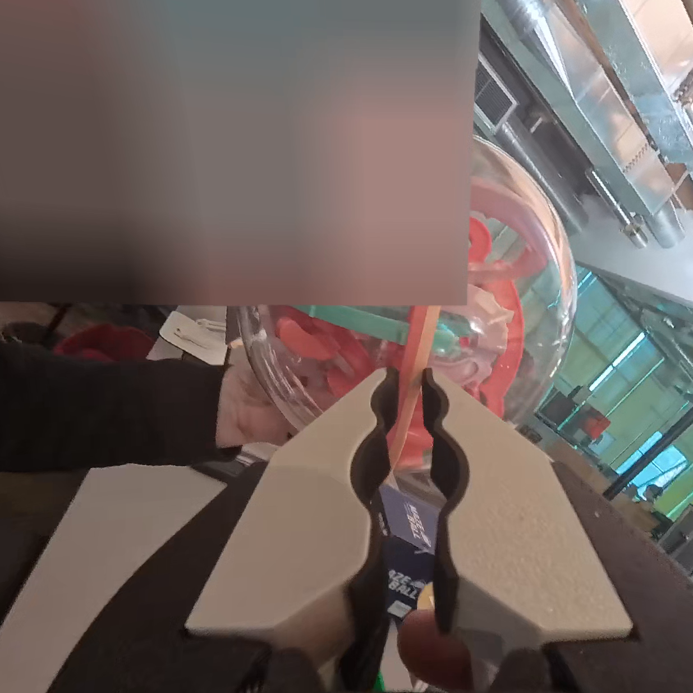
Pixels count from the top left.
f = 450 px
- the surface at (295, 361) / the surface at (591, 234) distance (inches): 215.2
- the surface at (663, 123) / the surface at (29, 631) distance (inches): 142.3
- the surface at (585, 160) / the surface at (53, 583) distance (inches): 180.6
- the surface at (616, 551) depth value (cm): 6.4
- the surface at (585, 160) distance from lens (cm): 394.4
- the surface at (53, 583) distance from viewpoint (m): 0.525
